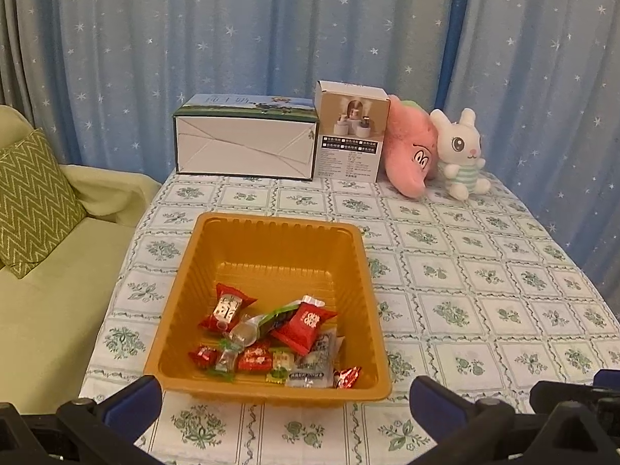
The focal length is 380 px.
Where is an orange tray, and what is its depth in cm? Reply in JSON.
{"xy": [349, 291], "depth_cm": 45.0}
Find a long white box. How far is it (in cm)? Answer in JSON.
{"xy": [244, 142], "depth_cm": 68.3}
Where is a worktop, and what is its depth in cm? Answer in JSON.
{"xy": [488, 317], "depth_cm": 48.2}
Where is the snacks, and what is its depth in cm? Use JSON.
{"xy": [304, 328], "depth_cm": 39.1}
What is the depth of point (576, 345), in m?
0.445
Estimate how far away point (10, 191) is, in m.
0.900
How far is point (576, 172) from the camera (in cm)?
83.4
